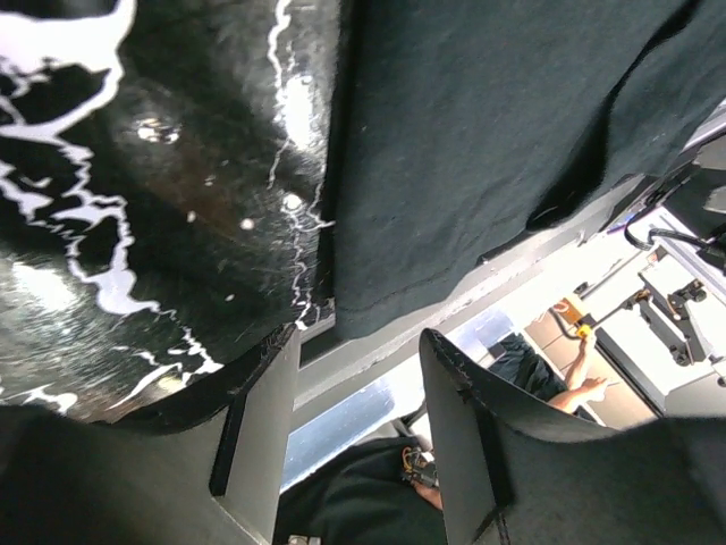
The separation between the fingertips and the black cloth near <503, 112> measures 81 millimetres.
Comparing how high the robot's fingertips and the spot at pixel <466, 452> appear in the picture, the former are higher.
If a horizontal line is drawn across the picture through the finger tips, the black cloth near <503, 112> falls above it.
